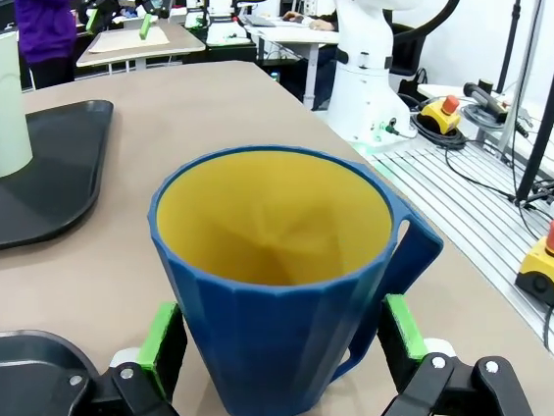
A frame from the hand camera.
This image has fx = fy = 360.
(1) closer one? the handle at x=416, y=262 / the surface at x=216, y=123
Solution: The handle at x=416, y=262
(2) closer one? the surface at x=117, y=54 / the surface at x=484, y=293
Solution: The surface at x=484, y=293
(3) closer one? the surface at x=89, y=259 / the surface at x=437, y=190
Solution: The surface at x=89, y=259
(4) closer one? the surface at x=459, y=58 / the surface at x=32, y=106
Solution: The surface at x=32, y=106
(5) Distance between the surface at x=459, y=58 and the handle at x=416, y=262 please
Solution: 279.9 centimeters
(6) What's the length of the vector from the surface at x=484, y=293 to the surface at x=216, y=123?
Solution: 36.8 centimeters
